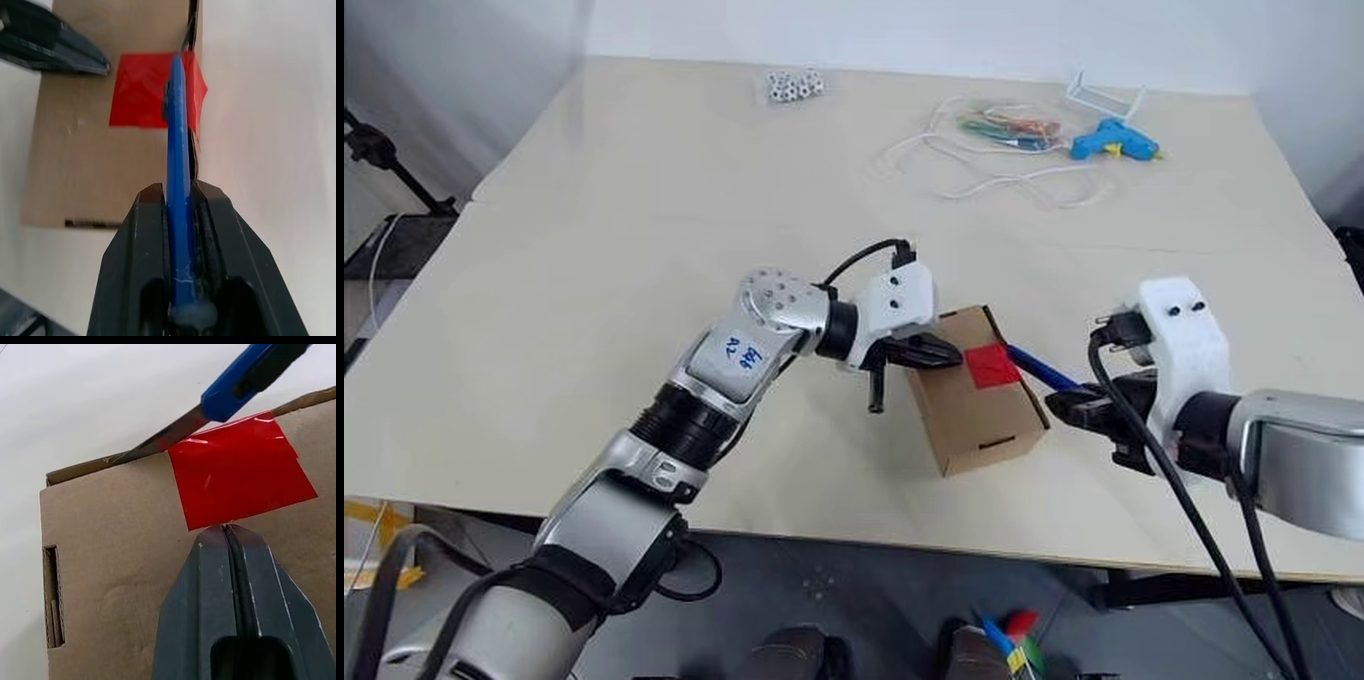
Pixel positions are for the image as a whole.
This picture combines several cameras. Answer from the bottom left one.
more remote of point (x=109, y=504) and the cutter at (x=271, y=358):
point (x=109, y=504)
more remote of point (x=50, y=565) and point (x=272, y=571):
point (x=50, y=565)
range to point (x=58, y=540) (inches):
4.4
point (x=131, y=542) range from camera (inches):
4.4
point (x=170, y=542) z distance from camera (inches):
4.2
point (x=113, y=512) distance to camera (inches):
4.7
